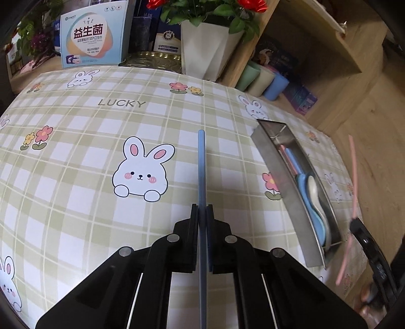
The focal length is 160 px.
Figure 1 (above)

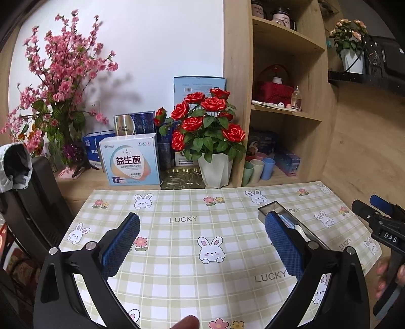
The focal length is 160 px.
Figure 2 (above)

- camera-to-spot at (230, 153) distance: 53.7 centimeters
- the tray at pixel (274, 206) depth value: 51.9 centimeters
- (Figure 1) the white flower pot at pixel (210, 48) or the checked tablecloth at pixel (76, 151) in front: The checked tablecloth
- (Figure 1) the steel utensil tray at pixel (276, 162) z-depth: 23.7 centimeters
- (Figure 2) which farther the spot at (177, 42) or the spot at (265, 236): The spot at (177, 42)
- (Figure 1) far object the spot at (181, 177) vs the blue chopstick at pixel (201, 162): The spot at (181, 177)
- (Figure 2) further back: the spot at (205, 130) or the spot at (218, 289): The spot at (205, 130)
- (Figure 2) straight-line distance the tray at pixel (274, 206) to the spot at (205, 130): 37.3 centimeters
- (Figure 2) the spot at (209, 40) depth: 66.4 centimeters
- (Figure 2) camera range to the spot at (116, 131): 68.9 centimeters
